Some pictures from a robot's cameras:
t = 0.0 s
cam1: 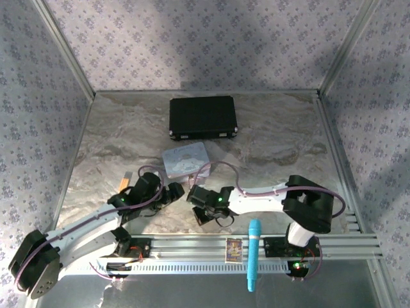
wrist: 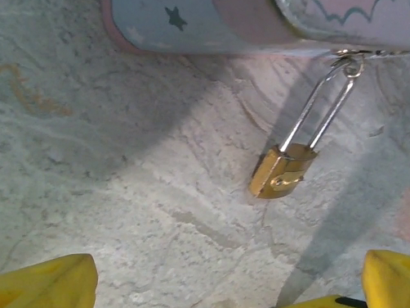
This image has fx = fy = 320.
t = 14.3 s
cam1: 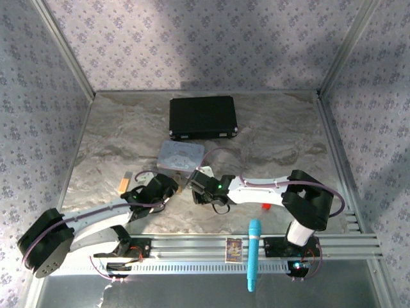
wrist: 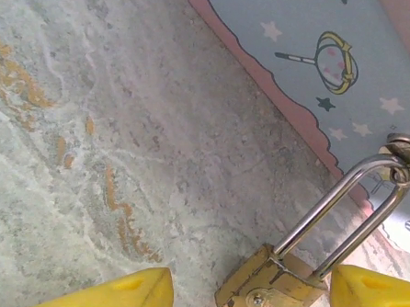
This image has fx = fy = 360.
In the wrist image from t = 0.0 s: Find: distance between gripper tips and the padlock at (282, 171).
6.6 centimetres.
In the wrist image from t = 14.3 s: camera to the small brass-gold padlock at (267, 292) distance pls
11.4 centimetres.
